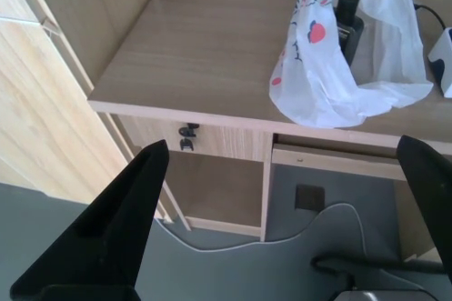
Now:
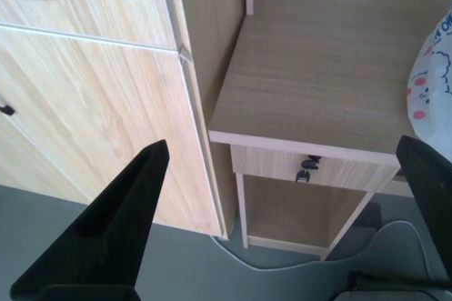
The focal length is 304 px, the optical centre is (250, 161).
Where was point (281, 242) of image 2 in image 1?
[218, 222]
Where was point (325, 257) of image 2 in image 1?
[263, 238]
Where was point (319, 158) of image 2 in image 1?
[198, 126]
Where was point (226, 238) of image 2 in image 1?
[170, 221]
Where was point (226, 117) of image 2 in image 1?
[106, 89]
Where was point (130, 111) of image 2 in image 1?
[27, 86]
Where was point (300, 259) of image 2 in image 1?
[241, 240]
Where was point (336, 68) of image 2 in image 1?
[222, 44]
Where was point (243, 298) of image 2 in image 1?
[182, 277]
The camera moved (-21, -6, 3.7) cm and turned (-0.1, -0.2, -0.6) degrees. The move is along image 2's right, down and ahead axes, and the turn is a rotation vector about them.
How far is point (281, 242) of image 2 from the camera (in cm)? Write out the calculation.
Same point in image 1: (218, 222)
Lens distortion: small
Without the rotation = (218, 222) rotated by (0.1, 0.2, 0.6) degrees = (218, 221)
Disparity in x = 218 - 281 = -63 px
Pixels from centre = 218 - 250 = -32 px
Depth = (focal length · move right - pixels from centre · move ahead) / disparity = (304 · (-21) - (-32) · 3.7) / (-63) = (-6384 - (-118.4)) / (-63) = -6265.6 / (-63) = 99.5 cm
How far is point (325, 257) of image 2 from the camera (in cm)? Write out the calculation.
Same point in image 1: (263, 238)
Lens distortion: small
Without the rotation = (263, 238) rotated by (0.1, 0.2, 0.6) degrees = (263, 238)
Disparity in x = 263 - 325 = -62 px
Pixels from centre = 263 - 250 = 13 px
Depth = (focal length · move right - pixels from centre · move ahead) / disparity = (304 · (-21) - 13 · 3.7) / (-62) = (-6384 - 48.1) / (-62) = -6432.1 / (-62) = 103.7 cm
